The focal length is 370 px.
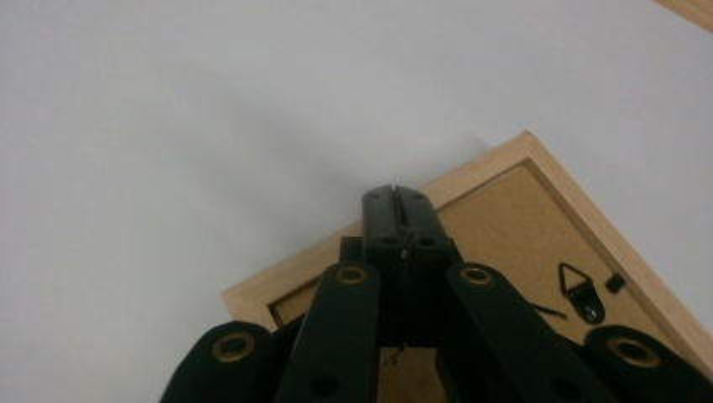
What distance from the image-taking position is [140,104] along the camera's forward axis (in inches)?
5.85

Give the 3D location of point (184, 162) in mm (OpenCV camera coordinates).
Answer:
(-67, -15, 142)

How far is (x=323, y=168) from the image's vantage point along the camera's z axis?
0.151 meters

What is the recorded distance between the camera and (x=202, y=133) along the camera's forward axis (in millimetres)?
148

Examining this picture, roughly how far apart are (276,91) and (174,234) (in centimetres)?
7.5

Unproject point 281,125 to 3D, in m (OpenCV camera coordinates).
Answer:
(-0.032, -0.032, 0.156)

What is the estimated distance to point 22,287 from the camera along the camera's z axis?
116 millimetres

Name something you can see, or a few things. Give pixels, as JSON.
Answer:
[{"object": "black hanger", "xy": [580, 291]}]

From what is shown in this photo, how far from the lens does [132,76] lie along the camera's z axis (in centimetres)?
15.4

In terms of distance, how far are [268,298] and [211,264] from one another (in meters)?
0.037

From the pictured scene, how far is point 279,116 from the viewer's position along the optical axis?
15.8 cm

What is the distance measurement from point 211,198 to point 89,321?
5.4cm

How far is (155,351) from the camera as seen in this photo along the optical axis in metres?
0.115

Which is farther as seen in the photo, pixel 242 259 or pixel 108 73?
pixel 108 73

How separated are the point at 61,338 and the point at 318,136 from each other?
11.2 cm

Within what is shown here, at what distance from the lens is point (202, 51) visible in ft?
0.540

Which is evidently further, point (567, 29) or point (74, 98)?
point (567, 29)

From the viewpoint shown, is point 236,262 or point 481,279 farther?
point 236,262
